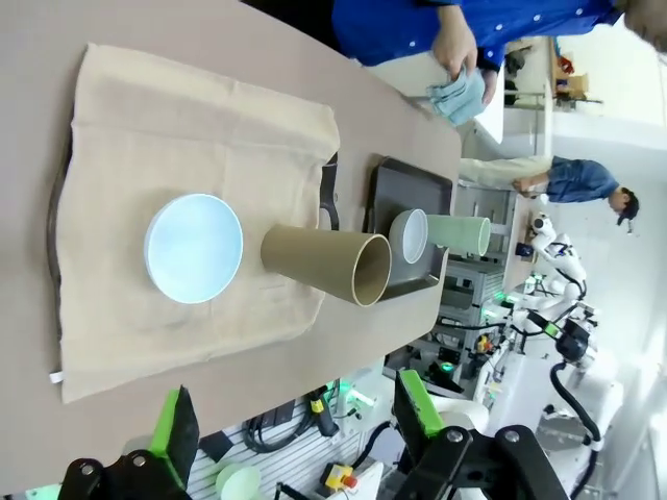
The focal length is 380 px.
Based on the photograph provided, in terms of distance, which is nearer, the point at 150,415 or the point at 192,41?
the point at 192,41

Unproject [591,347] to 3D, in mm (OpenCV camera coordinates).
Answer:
(671, 225, 769)

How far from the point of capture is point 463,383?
112.53 inches

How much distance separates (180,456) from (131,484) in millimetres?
26

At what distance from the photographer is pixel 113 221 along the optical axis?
1.119 feet

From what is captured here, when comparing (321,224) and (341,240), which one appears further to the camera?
(321,224)

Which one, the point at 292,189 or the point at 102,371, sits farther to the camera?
the point at 292,189

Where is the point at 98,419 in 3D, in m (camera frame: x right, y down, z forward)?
(-0.263, 0.188, 0.357)

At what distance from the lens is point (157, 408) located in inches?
16.68

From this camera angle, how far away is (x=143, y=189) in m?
0.361

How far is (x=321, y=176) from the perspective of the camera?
56.4 cm

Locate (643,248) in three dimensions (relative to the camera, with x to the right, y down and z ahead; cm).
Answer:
(417.5, -12.6, 370.2)

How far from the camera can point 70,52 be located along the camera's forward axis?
26.6cm

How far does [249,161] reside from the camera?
0.464 meters

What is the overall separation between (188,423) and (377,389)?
97.4 centimetres

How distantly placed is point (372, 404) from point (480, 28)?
0.955 meters

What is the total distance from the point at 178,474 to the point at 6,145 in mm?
328

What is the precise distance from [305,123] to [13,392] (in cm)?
50.0

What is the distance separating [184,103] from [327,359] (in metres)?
0.512

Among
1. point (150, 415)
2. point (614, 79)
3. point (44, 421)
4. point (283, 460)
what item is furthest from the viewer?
point (614, 79)

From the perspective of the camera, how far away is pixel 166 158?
0.374m

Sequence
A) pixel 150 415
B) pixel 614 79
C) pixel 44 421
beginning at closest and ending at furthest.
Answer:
pixel 44 421
pixel 150 415
pixel 614 79

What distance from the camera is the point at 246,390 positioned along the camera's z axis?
543mm
